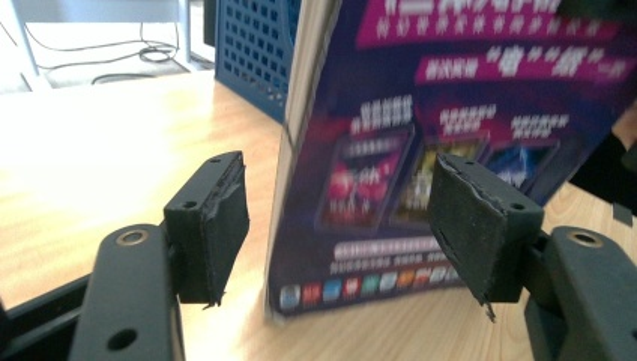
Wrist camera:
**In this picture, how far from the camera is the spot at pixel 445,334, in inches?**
9.2 in

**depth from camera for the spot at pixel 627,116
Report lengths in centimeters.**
19.6 cm

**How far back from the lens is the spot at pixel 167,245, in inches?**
2.9 in

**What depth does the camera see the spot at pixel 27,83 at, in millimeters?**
1452 mm

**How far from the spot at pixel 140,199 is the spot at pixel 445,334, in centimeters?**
26.1 cm

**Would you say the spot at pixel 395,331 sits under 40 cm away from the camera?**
Yes

